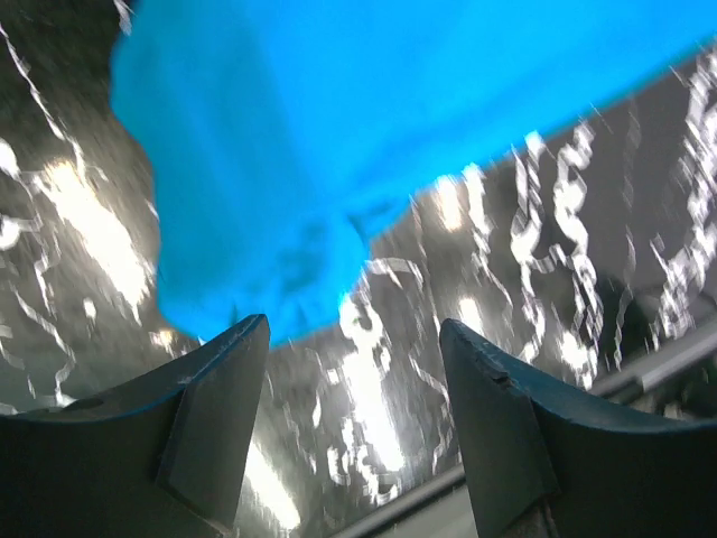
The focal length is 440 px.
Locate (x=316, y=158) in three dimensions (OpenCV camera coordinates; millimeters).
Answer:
(-23, -60, 227)

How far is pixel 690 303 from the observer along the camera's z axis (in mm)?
418

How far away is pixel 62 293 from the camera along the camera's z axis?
0.208 metres

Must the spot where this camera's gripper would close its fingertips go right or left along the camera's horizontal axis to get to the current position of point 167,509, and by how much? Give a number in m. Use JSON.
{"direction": "left", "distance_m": 0.032}

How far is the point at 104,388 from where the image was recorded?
234mm

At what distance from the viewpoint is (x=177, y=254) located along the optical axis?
0.723 feet

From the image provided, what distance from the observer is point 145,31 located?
18.0 centimetres

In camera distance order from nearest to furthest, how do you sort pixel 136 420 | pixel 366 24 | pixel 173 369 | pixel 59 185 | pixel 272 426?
pixel 136 420
pixel 173 369
pixel 59 185
pixel 366 24
pixel 272 426

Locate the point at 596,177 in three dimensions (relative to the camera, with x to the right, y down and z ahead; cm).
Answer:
(16.7, -6.7, 30.6)

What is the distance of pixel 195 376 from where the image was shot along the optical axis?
9.1cm

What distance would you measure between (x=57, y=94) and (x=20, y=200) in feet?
0.159

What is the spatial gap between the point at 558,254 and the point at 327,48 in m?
0.220

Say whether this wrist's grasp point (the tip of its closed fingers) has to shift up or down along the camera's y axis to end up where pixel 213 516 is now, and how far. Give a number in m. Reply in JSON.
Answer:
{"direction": "down", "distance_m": 0.035}

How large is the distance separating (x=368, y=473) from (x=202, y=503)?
0.905ft

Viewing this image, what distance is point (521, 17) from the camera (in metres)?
0.237

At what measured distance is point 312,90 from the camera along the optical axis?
21.3 cm

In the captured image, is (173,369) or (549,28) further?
(549,28)

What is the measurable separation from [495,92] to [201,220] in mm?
178

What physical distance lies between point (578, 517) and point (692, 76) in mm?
357

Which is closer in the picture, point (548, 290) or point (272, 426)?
point (272, 426)

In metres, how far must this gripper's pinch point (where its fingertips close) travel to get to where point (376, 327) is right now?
0.139

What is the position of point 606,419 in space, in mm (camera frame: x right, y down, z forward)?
(38, 23, 67)

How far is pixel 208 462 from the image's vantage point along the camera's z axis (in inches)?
3.71

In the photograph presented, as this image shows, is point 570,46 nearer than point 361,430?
Yes

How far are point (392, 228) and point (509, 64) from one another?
0.371ft

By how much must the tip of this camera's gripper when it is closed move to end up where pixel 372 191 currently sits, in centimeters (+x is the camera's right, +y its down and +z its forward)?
(0.9, -6.5, 9.6)

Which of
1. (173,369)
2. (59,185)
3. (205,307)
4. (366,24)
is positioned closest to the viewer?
(173,369)
